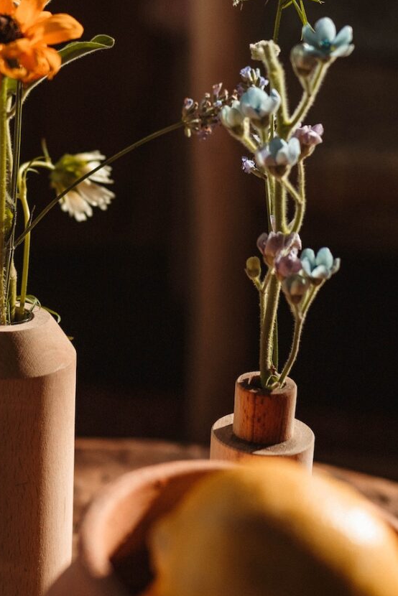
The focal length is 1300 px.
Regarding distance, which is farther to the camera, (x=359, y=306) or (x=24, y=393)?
(x=359, y=306)

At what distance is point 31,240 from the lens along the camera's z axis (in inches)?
94.1

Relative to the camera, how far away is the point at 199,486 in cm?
54

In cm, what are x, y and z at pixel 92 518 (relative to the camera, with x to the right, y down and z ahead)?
(-4, 9, 53)

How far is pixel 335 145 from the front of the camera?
4.66ft

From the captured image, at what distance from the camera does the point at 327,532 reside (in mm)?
503

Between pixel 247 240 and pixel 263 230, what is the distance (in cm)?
35

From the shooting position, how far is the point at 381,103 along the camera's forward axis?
1.58m

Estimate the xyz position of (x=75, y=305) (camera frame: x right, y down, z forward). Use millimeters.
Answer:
(-209, 12, 2205)

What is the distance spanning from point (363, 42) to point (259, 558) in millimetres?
1339

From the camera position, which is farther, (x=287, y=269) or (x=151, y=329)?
(x=151, y=329)

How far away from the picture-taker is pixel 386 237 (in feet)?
6.36

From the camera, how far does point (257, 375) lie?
66cm

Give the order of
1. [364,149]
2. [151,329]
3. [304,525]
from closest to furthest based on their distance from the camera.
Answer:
1. [304,525]
2. [364,149]
3. [151,329]

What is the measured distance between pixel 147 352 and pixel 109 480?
1.18 m

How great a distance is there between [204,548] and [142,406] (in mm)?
1418

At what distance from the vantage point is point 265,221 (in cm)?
183

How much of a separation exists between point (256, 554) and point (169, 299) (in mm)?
1788

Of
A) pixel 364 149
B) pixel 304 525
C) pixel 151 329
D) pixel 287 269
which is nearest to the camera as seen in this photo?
pixel 304 525

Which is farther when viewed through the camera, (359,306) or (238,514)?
(359,306)

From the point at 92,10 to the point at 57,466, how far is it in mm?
1727

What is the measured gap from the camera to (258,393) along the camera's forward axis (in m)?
0.65

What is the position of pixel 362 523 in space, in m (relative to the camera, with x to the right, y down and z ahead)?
(0.06, 0.09, 0.52)
